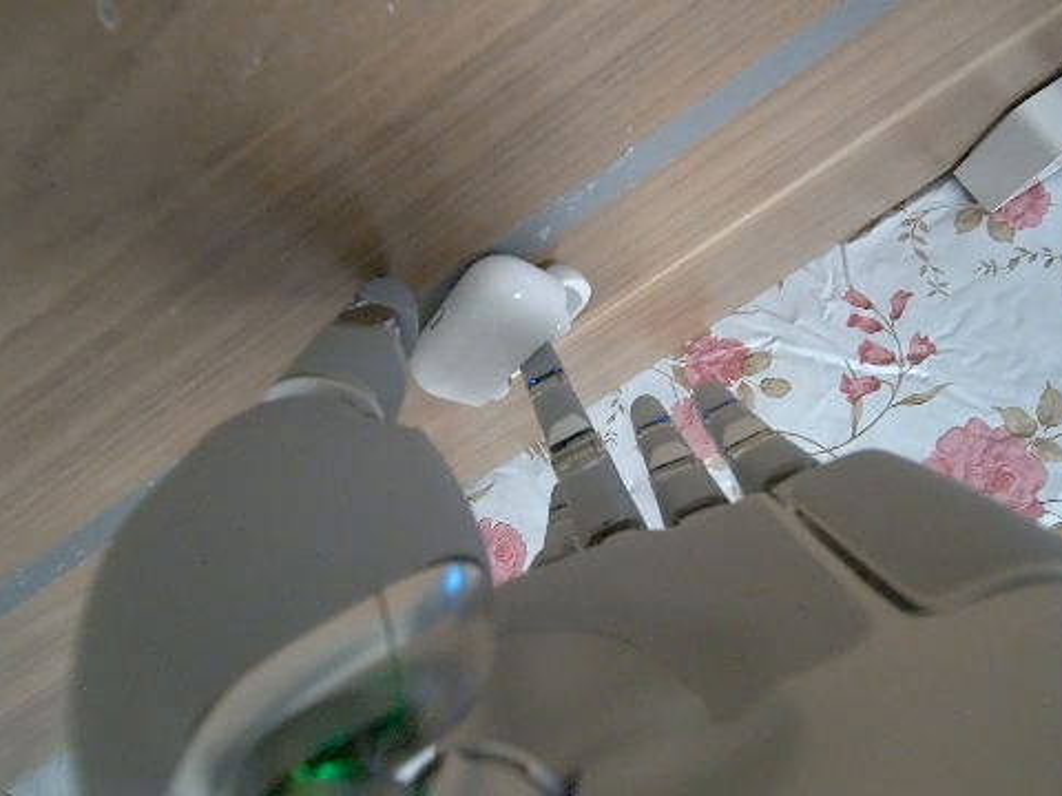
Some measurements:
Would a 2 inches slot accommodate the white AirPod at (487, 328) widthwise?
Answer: Yes
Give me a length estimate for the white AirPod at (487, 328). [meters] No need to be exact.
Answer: Roughly 0.06 meters
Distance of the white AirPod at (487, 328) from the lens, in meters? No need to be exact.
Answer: Roughly 0.16 meters
